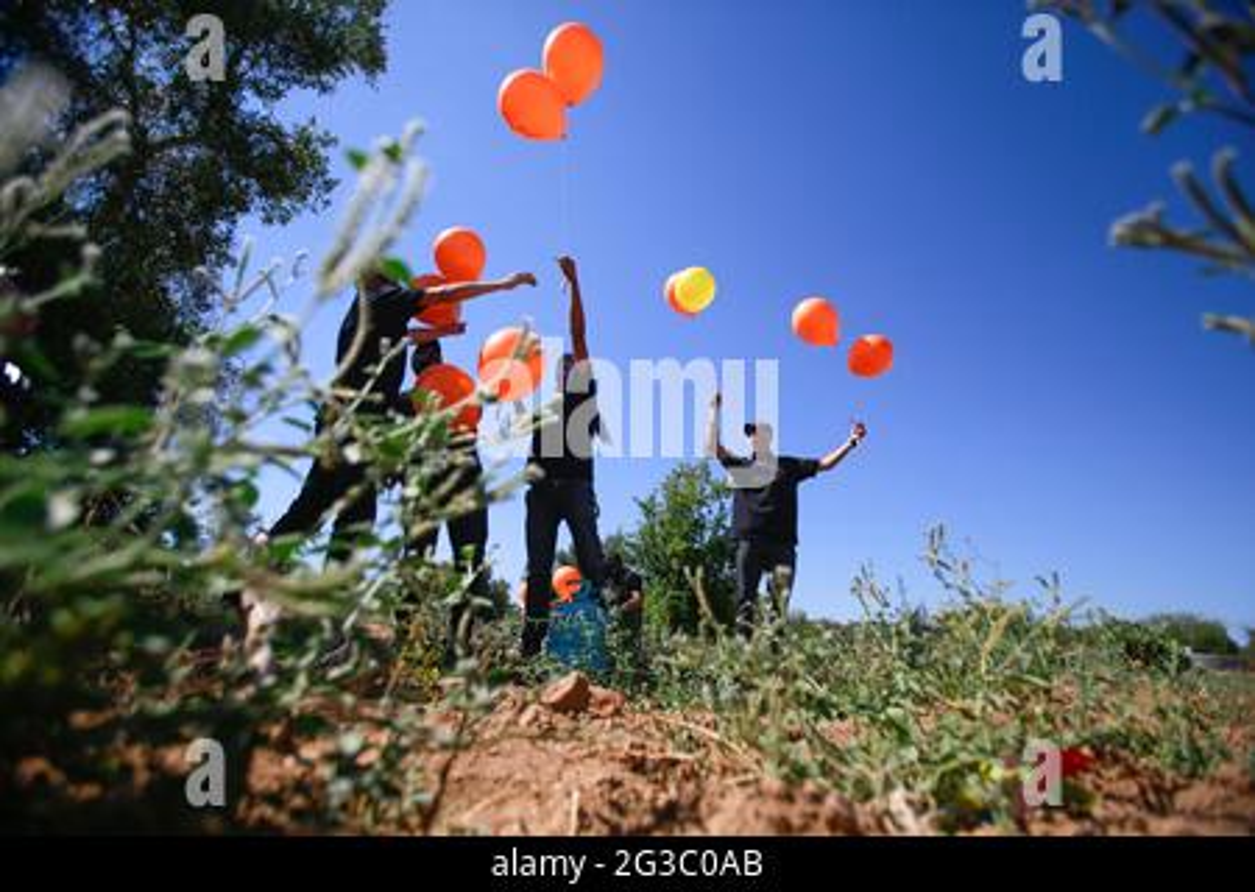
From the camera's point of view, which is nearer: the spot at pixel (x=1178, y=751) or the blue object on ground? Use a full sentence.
Measured from the camera, the closer of the spot at pixel (x=1178, y=751) and the blue object on ground is the spot at pixel (x=1178, y=751).
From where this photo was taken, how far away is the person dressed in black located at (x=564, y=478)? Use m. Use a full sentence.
The camera sees the person dressed in black located at (x=564, y=478) at a depth of 4.2 metres.
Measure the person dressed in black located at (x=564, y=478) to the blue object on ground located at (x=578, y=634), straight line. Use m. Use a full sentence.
Taking depth into account, the person dressed in black located at (x=564, y=478) and the blue object on ground located at (x=578, y=634) are 0.8 metres apart.
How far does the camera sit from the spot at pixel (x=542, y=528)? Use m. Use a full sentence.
Along the camera's viewing axis, the spot at pixel (x=542, y=528) is 4.3 metres out.
